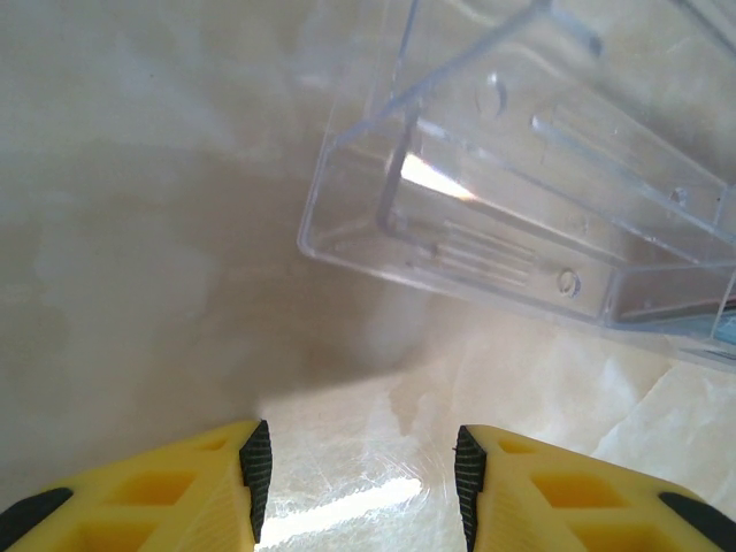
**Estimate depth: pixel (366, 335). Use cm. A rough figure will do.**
It's 10 centimetres away.

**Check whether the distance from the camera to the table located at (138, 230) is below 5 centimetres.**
No

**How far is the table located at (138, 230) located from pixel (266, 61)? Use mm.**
40 millimetres

